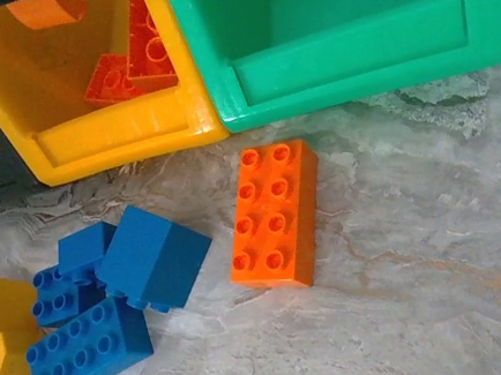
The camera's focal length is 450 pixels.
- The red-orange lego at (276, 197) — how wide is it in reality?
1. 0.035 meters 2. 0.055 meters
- 1.
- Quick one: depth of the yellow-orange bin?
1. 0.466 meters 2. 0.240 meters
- 2.
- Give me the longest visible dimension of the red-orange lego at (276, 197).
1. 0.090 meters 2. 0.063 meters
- 2.
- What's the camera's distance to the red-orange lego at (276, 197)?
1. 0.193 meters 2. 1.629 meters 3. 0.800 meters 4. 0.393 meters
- 1.
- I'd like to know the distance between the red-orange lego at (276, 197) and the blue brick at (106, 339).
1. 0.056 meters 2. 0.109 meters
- 2.
